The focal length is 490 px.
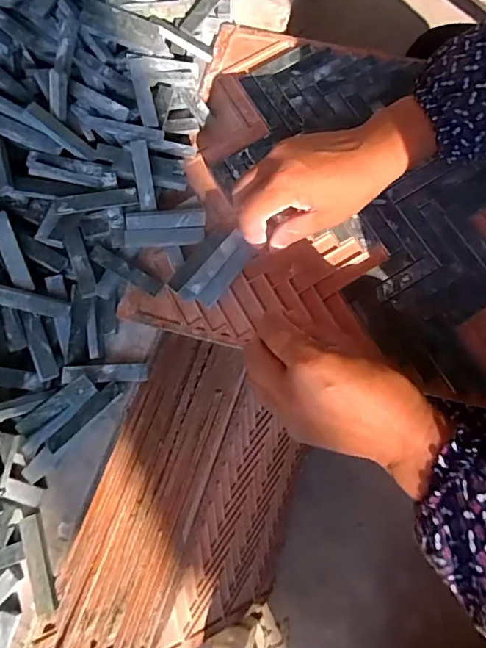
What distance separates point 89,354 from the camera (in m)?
0.403

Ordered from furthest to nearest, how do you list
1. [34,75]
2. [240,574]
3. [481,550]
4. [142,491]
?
[240,574]
[142,491]
[34,75]
[481,550]

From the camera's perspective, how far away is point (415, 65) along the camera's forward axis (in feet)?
1.305

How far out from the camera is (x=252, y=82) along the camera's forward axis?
415mm

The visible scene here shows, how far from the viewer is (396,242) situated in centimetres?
38.4

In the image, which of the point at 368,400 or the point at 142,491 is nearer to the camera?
the point at 368,400

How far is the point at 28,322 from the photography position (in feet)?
1.306

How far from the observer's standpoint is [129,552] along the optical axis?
551 millimetres

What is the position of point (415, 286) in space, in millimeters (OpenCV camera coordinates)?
(138, -34, 377)

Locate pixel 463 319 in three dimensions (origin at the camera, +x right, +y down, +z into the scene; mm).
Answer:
(174, -8, 371)

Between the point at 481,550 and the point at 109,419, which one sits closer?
the point at 481,550

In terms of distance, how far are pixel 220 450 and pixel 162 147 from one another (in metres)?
0.326

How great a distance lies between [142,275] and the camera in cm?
39.9

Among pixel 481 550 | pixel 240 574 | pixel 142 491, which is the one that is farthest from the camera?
pixel 240 574

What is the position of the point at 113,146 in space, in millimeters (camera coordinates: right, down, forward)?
(-105, -151, 396)

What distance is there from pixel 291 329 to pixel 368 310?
0.105 m

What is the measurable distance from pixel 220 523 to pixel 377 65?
51.7 cm

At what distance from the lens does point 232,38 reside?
429 millimetres

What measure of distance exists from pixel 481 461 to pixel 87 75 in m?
0.401

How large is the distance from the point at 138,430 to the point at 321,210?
1.139 feet

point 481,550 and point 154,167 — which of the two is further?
point 154,167

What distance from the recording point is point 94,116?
0.388 meters

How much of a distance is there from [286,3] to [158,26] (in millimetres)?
134
